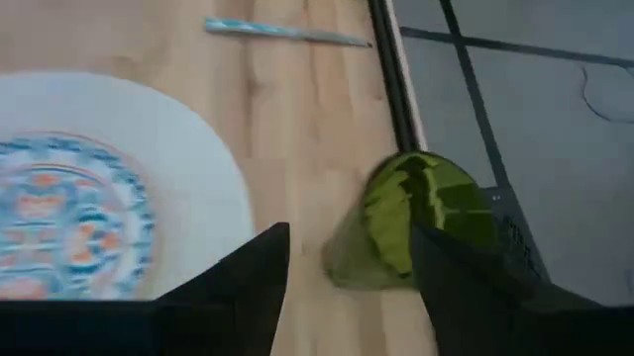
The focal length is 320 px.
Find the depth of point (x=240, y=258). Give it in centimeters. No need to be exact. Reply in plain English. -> Point (x=240, y=258) sits 8 cm from the camera.
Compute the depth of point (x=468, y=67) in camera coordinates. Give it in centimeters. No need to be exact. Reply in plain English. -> From the lens, point (x=468, y=67) is about 173 cm away.
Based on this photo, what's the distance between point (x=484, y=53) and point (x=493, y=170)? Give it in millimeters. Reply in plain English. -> distance from point (x=484, y=53) to point (x=493, y=170) is roughly 747 mm
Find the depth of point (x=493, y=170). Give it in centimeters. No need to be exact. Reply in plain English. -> Point (x=493, y=170) has a depth from the camera of 150 cm.
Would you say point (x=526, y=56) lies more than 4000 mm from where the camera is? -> Nope.
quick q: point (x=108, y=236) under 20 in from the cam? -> Yep.
